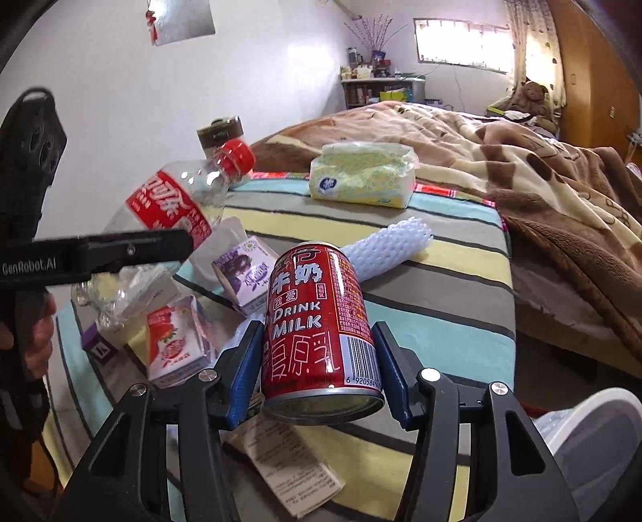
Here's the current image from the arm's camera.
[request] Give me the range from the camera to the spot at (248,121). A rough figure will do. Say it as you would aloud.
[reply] One hundred thirty-three centimetres.
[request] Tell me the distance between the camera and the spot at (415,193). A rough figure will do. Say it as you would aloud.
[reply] Thirty-two centimetres.
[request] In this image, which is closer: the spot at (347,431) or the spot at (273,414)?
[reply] The spot at (273,414).
